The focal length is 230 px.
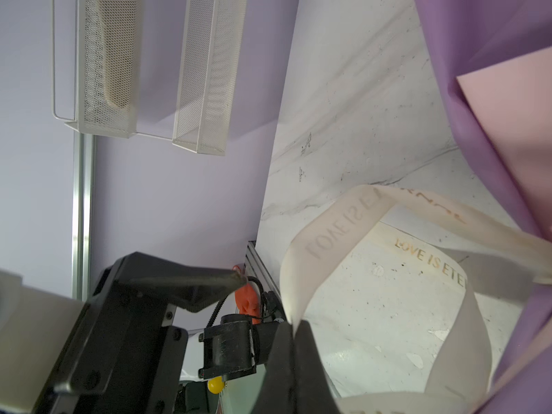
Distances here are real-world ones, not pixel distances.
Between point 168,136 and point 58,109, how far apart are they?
18.6 centimetres

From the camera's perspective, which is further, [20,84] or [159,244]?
[159,244]

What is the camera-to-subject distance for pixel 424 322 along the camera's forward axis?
21.5 centimetres

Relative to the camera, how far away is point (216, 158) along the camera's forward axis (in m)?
0.61

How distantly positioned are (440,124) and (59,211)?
69.0 centimetres

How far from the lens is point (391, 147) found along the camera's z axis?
0.26 metres

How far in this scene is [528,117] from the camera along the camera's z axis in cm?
10.0

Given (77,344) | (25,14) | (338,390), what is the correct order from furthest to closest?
1. (25,14)
2. (338,390)
3. (77,344)

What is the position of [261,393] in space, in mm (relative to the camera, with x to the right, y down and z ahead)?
(-4, 46, 63)

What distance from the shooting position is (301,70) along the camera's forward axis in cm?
49.3

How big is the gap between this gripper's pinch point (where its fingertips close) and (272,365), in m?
0.03

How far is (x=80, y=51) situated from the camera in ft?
1.13

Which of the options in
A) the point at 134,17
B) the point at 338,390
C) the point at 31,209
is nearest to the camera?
the point at 338,390

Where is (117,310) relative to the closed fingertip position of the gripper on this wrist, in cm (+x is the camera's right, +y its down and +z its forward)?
(-10.1, 1.1, 5.5)

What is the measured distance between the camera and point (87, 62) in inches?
14.09

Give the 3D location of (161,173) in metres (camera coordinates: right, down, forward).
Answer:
(-0.272, -0.078, 0.578)

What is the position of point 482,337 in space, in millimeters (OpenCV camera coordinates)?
(159, 93, 171)

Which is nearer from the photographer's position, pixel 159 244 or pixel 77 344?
pixel 77 344

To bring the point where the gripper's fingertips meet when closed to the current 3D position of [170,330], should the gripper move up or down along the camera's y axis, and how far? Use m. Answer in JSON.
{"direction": "down", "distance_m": 0.036}

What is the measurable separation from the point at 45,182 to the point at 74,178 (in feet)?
0.16

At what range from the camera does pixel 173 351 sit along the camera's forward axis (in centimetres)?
17.5

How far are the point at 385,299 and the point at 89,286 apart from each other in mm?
656

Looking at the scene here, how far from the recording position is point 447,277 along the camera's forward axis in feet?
0.65

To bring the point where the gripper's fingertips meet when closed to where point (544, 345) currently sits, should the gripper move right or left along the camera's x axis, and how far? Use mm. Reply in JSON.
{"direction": "right", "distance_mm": 109}

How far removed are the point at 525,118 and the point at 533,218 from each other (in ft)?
0.16

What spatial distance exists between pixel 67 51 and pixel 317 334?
25.29 inches
